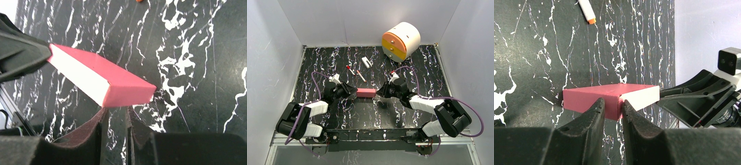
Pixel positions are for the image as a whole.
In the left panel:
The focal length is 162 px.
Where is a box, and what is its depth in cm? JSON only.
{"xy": [115, 80], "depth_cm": 15.5}
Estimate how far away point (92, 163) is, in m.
0.080
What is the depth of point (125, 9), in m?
0.239
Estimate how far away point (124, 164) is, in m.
0.231
